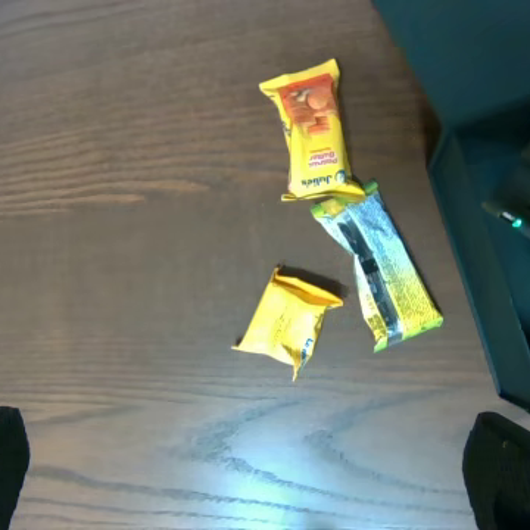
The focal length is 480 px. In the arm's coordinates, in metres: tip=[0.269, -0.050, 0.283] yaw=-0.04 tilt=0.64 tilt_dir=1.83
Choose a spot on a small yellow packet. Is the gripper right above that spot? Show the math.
Small yellow packet: at (286, 324)
Spot straight below the gripper: (319, 362)
Error right in the picture ≈ -0.023 m
Error up in the picture ≈ 0.029 m
Picture right, in the arm's axes = (cos(yaw), sin(yaw)) = (cos(-0.04), sin(-0.04)) = (0.999, -0.040)
Picture up, in the arm's axes = (-sin(yaw), cos(yaw)) = (0.040, 0.999)
Move = error right × picture right + error up × picture up = -0.023 × (0.999, -0.040) + 0.029 × (0.040, 0.999) = (-0.022, 0.030) m
Target = tip + move = (0.269, -0.050) + (-0.022, 0.030) = (0.247, -0.020) m
Length of the move = √((-0.022)² + 0.030²) = 0.037 m
Lined up (within 0.02 m)? 0.037 ≥ 0.02, so no
